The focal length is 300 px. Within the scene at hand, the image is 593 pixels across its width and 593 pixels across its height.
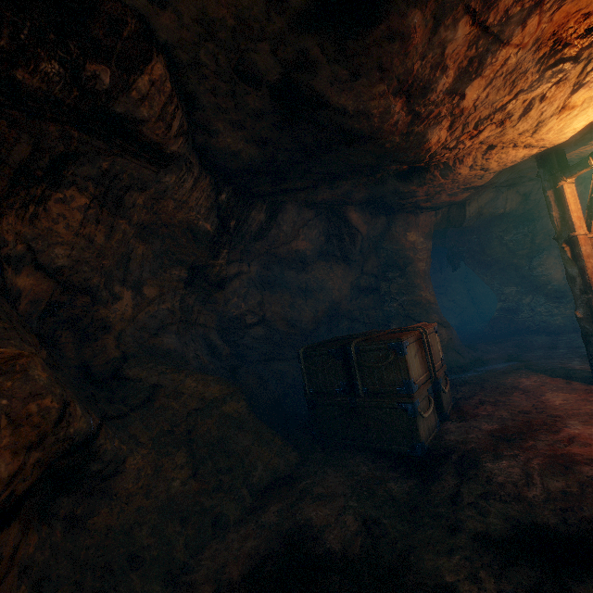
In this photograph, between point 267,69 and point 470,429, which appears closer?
point 267,69

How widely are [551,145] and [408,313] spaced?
537 centimetres

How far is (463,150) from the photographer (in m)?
4.74

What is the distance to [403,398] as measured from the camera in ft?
14.6

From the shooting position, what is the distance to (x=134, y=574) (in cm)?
280

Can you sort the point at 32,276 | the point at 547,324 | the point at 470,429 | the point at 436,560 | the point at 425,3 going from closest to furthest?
the point at 436,560, the point at 425,3, the point at 32,276, the point at 470,429, the point at 547,324

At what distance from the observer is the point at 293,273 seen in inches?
350

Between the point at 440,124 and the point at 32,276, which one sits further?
the point at 440,124

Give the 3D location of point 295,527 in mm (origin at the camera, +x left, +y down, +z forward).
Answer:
(15, 2561, 3285)

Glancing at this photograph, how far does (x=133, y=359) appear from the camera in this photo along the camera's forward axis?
15.6 feet

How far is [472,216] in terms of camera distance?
1000cm

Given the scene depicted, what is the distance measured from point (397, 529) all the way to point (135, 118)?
16.4 ft

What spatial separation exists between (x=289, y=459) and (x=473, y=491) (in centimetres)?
246

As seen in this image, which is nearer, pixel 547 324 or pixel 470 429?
pixel 470 429

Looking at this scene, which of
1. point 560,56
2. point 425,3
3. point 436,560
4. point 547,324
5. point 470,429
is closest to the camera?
point 436,560

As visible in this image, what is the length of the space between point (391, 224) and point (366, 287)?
7.17 feet

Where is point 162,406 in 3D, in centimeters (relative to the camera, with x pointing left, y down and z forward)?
(199, 163, 441)

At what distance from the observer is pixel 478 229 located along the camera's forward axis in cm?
1241

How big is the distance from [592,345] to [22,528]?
8.62 meters

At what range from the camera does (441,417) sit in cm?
532

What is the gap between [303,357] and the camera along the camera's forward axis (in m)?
5.63

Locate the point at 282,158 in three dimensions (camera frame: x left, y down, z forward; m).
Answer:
(0.25, -2.41, 5.19)

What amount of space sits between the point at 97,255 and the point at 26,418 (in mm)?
2270
